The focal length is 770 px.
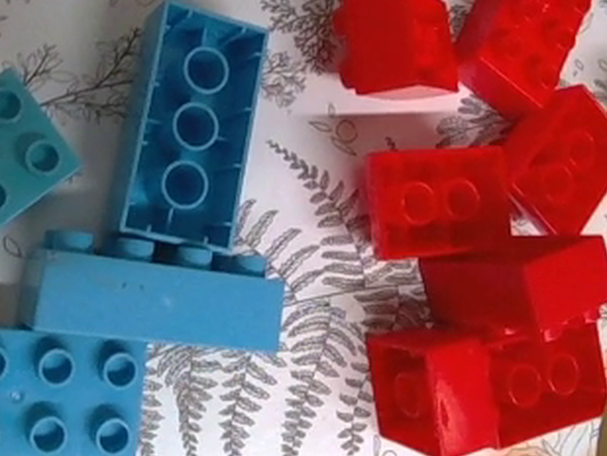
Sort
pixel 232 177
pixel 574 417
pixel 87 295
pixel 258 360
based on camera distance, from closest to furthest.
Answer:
pixel 87 295 → pixel 232 177 → pixel 258 360 → pixel 574 417

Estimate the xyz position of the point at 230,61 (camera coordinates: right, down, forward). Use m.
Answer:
(-0.021, -0.048, 0.216)

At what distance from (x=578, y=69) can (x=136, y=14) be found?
0.567ft

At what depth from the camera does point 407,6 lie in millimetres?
223

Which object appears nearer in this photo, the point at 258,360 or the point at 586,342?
the point at 258,360

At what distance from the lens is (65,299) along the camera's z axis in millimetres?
177

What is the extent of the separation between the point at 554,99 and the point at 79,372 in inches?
7.05

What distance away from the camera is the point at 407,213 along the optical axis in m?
0.235

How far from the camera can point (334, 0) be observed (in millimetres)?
249

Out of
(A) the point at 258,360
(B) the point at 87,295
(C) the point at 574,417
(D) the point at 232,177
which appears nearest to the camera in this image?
(B) the point at 87,295

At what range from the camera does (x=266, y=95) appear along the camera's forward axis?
9.33 inches

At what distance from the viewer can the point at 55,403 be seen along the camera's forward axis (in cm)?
18.8

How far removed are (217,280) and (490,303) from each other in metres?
0.088

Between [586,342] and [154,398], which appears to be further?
[586,342]

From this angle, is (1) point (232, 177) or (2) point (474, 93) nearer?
(1) point (232, 177)

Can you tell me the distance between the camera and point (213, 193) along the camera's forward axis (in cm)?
21.0

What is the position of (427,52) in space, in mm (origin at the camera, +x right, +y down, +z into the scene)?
(39, -56, 244)

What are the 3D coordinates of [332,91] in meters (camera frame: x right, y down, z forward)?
(0.009, -0.044, 0.248)

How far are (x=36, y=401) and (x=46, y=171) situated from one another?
0.056 metres

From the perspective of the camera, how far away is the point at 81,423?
19.1cm

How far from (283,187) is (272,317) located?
5.2 cm

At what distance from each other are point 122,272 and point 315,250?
0.077 m

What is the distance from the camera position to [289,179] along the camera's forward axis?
0.789 feet
